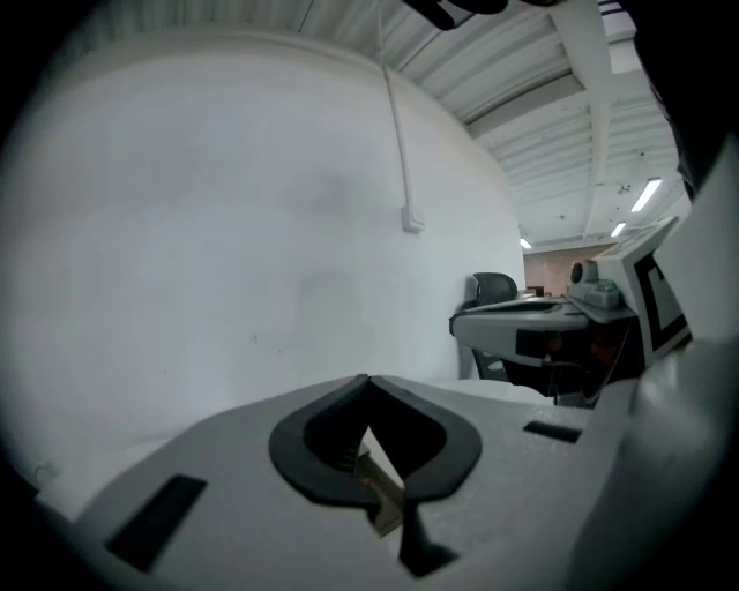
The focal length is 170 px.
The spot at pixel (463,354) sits 79.1 cm from the camera.
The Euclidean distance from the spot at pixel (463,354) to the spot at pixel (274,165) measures 107.8 cm.
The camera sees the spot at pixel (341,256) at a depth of 47.9 cm.
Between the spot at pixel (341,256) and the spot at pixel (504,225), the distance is 159.8 cm.
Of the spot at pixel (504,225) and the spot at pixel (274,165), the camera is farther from the spot at pixel (504,225).
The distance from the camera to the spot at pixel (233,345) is 33.2 cm.
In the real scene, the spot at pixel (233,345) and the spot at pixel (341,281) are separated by 31.6 cm, point to point.
